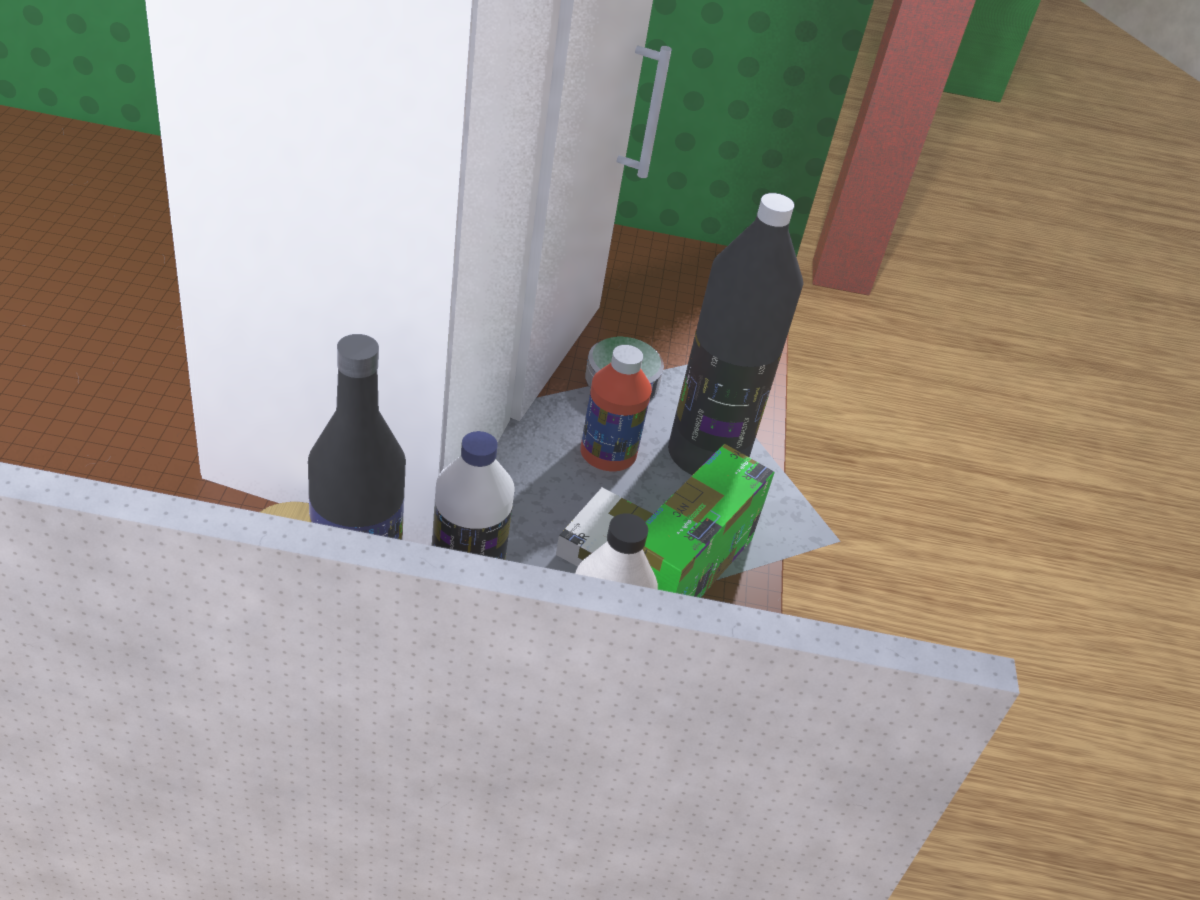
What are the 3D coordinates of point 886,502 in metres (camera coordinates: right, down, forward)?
(0.521, 0.095, 2.190)

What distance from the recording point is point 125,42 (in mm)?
1534

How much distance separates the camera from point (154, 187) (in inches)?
59.52

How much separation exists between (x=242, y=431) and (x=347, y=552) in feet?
1.94

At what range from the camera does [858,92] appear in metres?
3.43

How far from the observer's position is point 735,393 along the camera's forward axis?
1.18 m

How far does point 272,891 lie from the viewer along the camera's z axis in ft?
2.55

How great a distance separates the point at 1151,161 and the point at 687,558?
9.513 feet

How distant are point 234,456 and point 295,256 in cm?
25.8

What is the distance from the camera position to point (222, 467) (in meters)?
1.15

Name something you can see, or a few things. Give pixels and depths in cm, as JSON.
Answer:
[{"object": "bottle", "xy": [474, 500], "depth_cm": 101.6}]

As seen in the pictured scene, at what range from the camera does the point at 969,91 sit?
3.50m

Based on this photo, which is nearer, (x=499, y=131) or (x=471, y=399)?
(x=499, y=131)

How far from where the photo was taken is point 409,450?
1.06 meters

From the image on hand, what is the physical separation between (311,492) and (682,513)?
33.2 cm

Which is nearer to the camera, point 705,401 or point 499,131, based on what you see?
point 499,131

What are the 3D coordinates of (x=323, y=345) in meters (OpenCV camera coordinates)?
(-0.231, -0.087, 1.007)

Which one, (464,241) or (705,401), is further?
(705,401)
